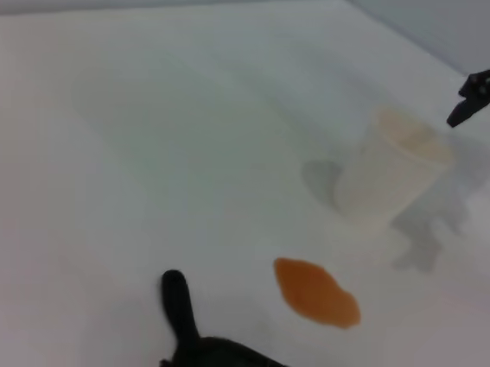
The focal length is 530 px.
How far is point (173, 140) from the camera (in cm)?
41.4
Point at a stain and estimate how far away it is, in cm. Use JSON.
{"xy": [310, 289], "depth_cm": 34.8}
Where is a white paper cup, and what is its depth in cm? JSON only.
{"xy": [400, 157], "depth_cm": 37.2}
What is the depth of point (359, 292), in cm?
36.5
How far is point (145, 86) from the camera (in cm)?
45.8
